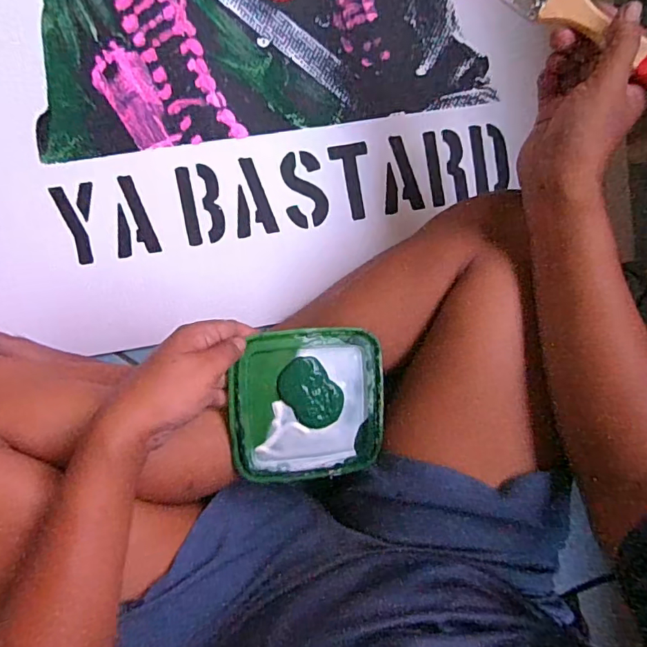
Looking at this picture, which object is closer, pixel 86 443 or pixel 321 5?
pixel 86 443

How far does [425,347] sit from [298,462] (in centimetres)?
14.9

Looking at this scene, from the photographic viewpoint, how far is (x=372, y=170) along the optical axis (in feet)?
1.670

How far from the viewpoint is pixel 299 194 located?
0.504 m

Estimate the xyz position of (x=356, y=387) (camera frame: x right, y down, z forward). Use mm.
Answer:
(28, 55, 412)

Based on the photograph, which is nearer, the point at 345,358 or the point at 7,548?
the point at 7,548

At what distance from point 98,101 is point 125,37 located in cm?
6.6

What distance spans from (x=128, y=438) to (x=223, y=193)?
0.930ft

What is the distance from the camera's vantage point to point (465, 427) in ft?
1.315

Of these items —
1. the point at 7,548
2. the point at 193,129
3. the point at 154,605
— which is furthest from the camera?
the point at 193,129

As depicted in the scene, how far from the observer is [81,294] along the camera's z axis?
1.585 feet

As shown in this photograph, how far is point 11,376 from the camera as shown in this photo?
1.164 feet

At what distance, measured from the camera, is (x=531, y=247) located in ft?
1.219

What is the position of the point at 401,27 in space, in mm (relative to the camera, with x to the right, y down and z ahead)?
(82, -309, 498)

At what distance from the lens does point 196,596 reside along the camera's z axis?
36.4 cm

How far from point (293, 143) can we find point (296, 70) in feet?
0.240

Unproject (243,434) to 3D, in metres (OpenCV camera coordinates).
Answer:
(-0.068, 0.093, 0.402)

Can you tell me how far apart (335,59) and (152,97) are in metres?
0.191

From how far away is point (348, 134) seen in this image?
505 mm

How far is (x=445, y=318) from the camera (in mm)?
407

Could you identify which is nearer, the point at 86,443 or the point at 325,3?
the point at 86,443

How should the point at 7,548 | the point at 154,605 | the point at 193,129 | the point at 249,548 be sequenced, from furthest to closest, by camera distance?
1. the point at 193,129
2. the point at 249,548
3. the point at 154,605
4. the point at 7,548

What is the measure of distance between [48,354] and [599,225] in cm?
45.5
